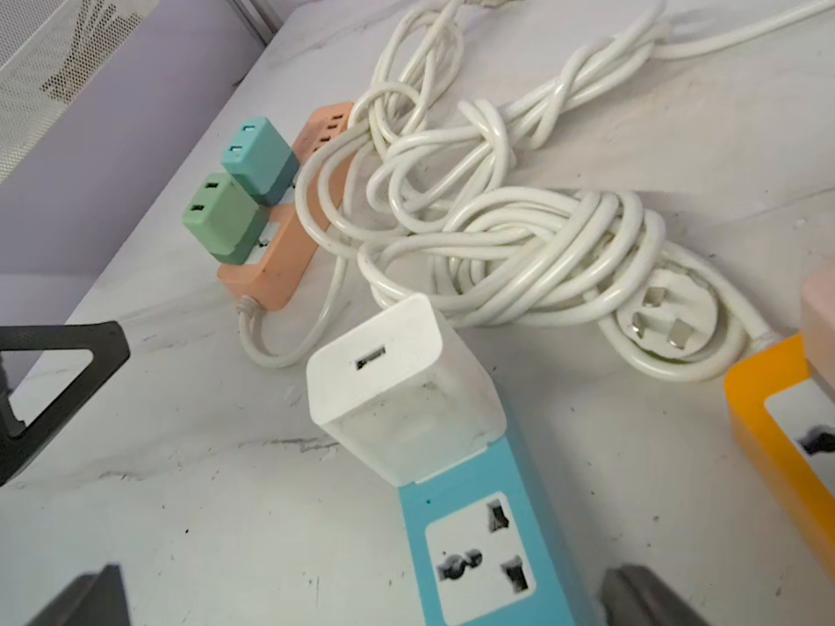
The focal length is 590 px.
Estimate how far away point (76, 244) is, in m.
0.67
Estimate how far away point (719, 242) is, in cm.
25.6
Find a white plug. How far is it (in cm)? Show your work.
Pixel: (402, 396)
Edges: (360, 326), (442, 470)
Size in pixels = sqrt((442 - 360)^2 + (470 - 326)^2) = 166 px
True size: about 6.2 cm
Depth = focal length * true size / size in pixels = 590 * 6.2 / 166 = 22.0 cm
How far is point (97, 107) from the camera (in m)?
0.67
